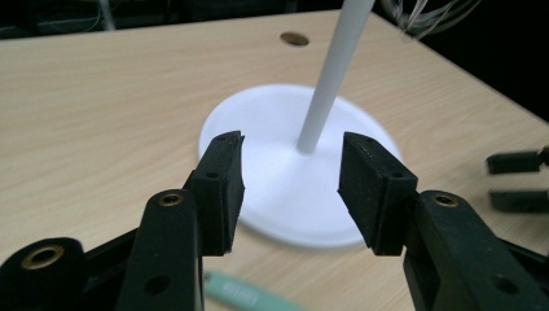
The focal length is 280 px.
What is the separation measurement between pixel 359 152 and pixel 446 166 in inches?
11.08

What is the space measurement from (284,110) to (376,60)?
9.40 inches

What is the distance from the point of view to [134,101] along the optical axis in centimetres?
30.6

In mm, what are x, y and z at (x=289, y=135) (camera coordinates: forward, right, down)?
(294, 16, -21)

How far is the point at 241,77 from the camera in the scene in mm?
367

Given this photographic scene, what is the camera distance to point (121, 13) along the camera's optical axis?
5.441 ft

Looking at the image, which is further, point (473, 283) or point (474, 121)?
point (474, 121)

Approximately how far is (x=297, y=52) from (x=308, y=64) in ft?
0.108

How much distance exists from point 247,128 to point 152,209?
22.4 cm

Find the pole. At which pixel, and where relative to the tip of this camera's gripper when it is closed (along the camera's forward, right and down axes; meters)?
[328, 78], offset (0.107, 0.033, -0.068)

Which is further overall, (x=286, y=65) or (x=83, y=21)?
(x=83, y=21)

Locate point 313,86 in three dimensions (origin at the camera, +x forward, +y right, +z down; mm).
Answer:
(382, 54, -95)

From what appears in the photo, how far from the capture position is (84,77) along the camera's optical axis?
31.8 centimetres

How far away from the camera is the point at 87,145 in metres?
0.258

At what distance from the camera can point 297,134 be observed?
297 millimetres

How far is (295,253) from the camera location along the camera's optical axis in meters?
0.222

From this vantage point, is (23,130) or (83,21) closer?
(23,130)

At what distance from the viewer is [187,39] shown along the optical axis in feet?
1.337
